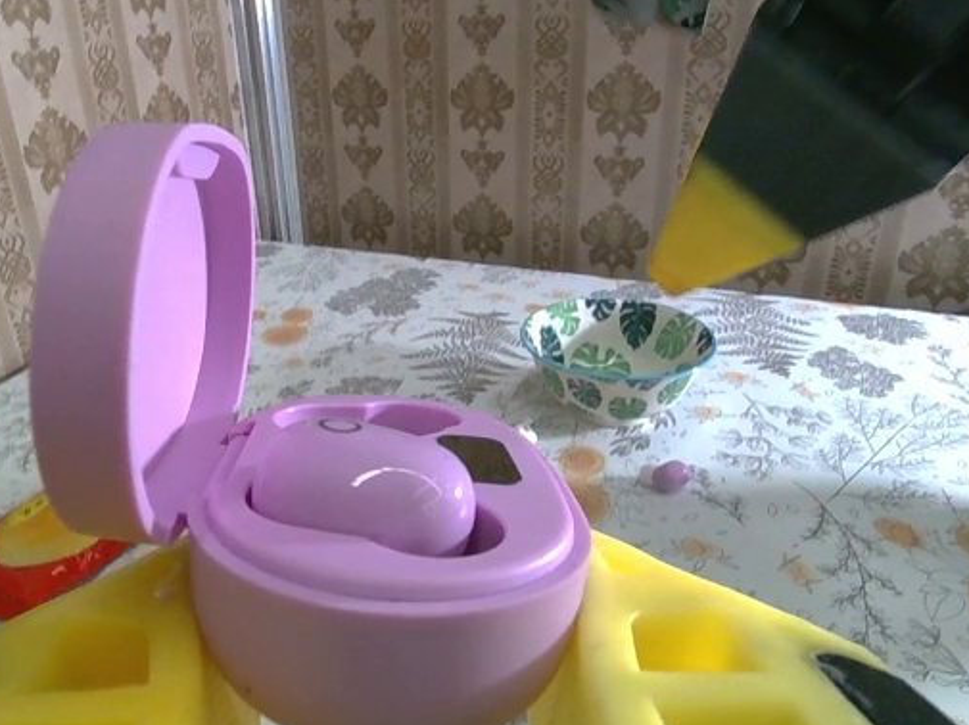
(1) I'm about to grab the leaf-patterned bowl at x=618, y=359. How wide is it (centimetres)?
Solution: 11.4
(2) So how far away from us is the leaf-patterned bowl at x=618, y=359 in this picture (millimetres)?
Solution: 534
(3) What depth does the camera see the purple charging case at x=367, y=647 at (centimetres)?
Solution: 5.8
